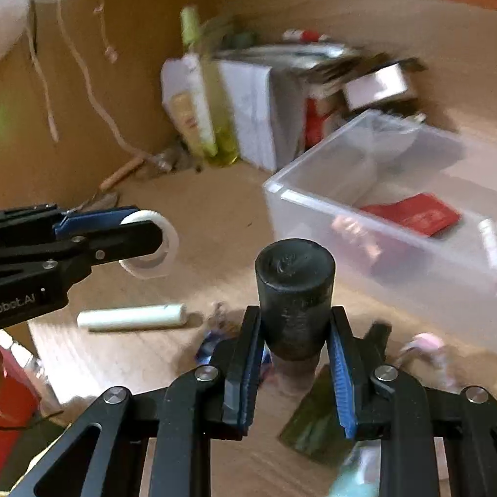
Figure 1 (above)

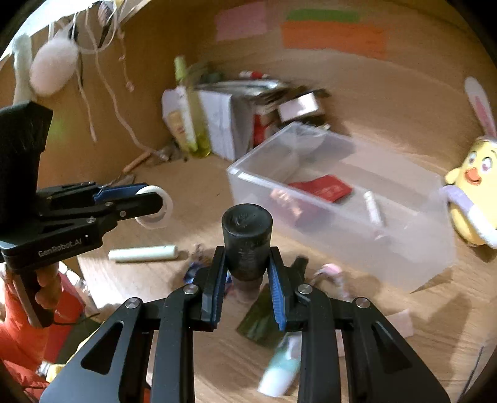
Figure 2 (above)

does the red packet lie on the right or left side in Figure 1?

Right

